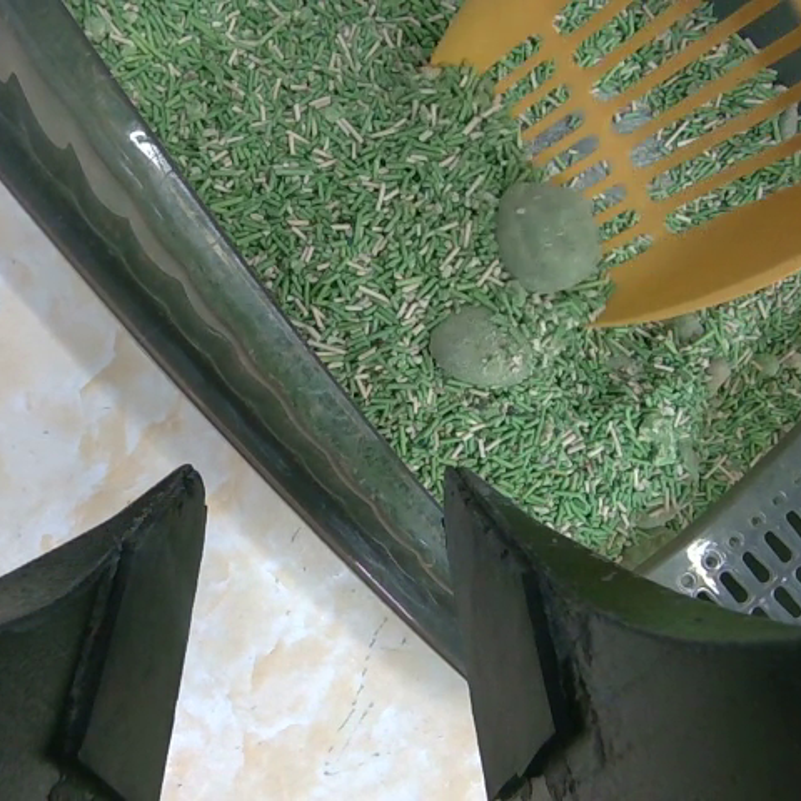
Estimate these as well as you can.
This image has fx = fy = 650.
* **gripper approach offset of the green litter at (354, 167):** 10.4 cm
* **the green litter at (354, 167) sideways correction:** 0.9 cm to the right
